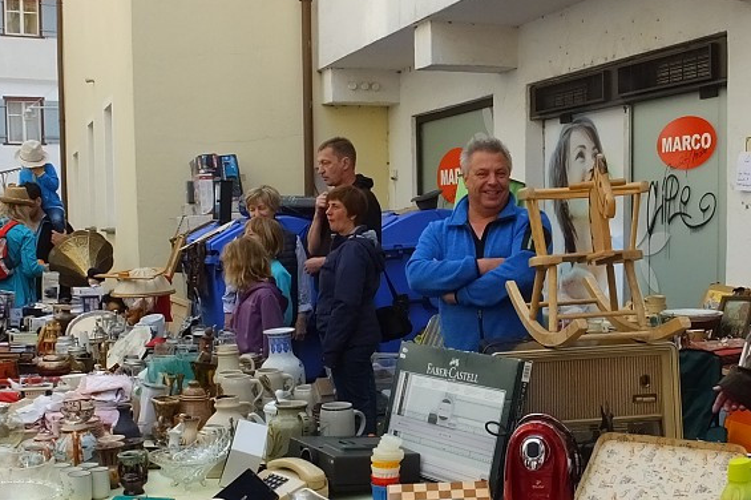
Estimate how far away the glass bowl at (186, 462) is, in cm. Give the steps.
Edge pixels: (163, 476), (231, 430)
Physical size ≈ 25.6 cm
Size in pixels = sqrt((231 - 163)^2 + (476 - 430)^2) = 82 px
Focal length ≈ 1000 px
Distance = focal length * physical size / size in pixels = 1000 * 25.6 / 82 = 312.2 cm
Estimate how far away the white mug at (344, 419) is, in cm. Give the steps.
Edge pixels: (318, 423), (366, 423)
Physical size ≈ 15.7 cm
Size in pixels = 366 - 318 = 48 px
Distance = focal length * physical size / size in pixels = 1000 * 15.7 / 48 = 327.1 cm
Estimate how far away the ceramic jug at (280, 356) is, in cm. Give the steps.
Edge pixels: (276, 327), (293, 386)
Physical size ≈ 26.1 cm
Size in pixels = sqrt((293 - 276)^2 + (386 - 327)^2) = 61 px
Distance = focal length * physical size / size in pixels = 1000 * 26.1 / 61 = 427.9 cm
